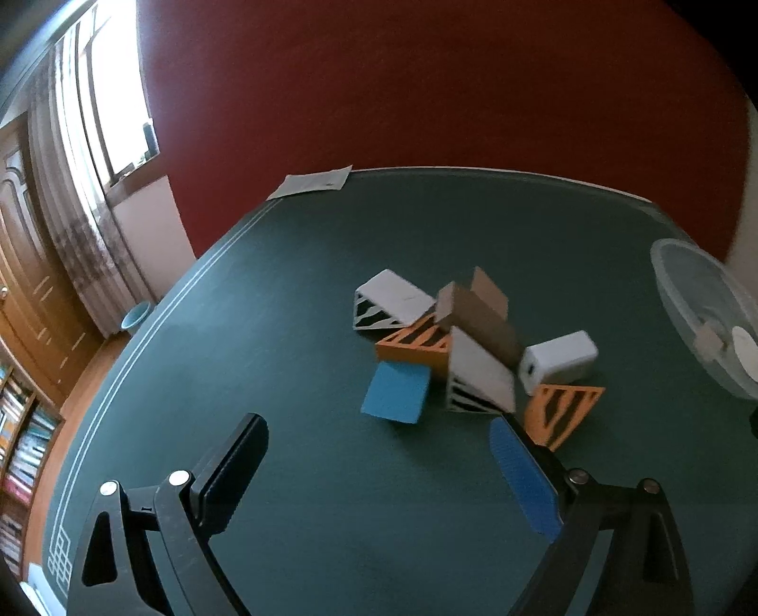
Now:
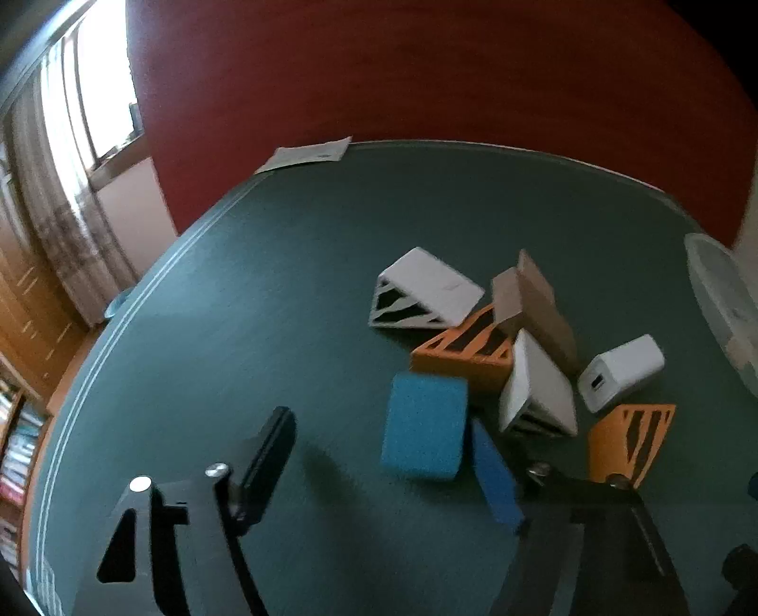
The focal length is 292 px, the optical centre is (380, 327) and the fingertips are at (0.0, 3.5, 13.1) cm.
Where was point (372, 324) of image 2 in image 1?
[355, 328]
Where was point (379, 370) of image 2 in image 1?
[359, 363]
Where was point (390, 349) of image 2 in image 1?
[367, 346]
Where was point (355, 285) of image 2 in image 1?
[346, 297]
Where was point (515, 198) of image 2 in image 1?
[490, 218]
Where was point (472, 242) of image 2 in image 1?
[445, 259]
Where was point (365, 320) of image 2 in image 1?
[350, 324]
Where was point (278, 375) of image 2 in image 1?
[280, 371]
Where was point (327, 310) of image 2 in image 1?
[321, 318]
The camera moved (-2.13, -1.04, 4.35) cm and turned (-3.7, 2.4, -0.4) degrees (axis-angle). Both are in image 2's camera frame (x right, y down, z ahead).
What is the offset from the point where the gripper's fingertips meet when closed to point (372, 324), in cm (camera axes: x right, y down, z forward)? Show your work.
Same point in image 1: (355, 328)
Lens distortion: small
With the camera's turn undone = (355, 328) rotated by (3.7, -2.4, 0.4) degrees = (343, 309)
Shift in x = 343 - 372 = -29 px
Pixels from centre = 343 - 380 = -37 px
Depth = (focal length · move right - pixels from centre · move ahead) / shift = (292 · (-2.13) - (-37) · 4.35) / (-29) = (-621.96 - (-160.95)) / (-29) = -461.01 / (-29) = 15.9 cm
Right of the camera = (x - centre x) · depth / focal length = (372 - 380) · 15.9 / 292 = -0.4 cm
Down from the camera = (y - centre y) · depth / focal length = (324 - 327) · 15.9 / 292 = -0.2 cm
Offset = (right, down, depth) - fingertips = (-0.4, -0.2, 15.9) - (0.0, 3.5, 13.1) = (-0.4, -3.7, 2.8) cm
Between the fingers? no
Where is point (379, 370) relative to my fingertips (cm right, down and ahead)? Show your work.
Same point in image 1: (359, 363)
Lens distortion: small
With the camera's turn undone = (359, 363) rotated by (3.7, -2.4, 0.4) degrees = (347, 344)
Shift in x = 347 - 379 = -32 px
Pixels from centre = 347 - 380 = -33 px
Depth = (focal length · move right - pixels from centre · move ahead) / shift = (292 · (-2.13) - (-33) · 4.35) / (-32) = (-621.96 - (-143.55)) / (-32) = -478.41 / (-32) = 15.0 cm
Right of the camera = (x - centre x) · depth / focal length = (379 - 380) · 15.0 / 292 = -0.1 cm
Down from the camera = (y - centre y) · depth / focal length = (370 - 327) · 15.0 / 292 = 2.2 cm
Offset = (right, down, depth) - fingertips = (-0.1, 2.2, 15.0) - (0.0, 3.5, 13.1) = (-0.1, -1.3, 1.9) cm
Between the fingers? no
